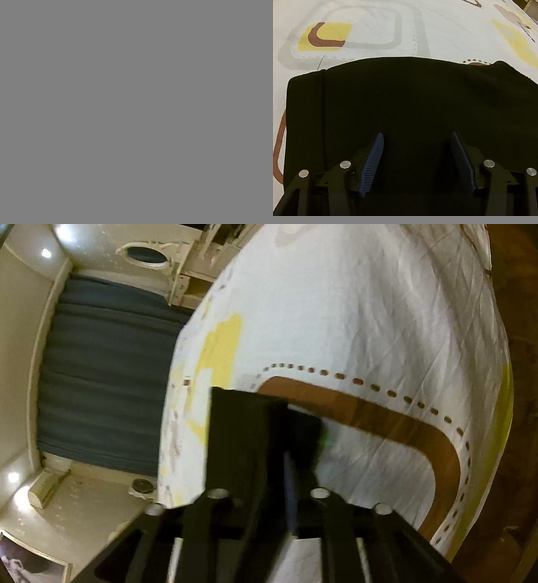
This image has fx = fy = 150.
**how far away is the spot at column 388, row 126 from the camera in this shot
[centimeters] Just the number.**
12.9

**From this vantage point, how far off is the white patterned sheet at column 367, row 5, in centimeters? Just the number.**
25.5

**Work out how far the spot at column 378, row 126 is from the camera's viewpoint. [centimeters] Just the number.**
12.7

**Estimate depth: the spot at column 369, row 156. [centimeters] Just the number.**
8.7

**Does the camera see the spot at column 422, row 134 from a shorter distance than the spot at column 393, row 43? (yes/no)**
Yes.

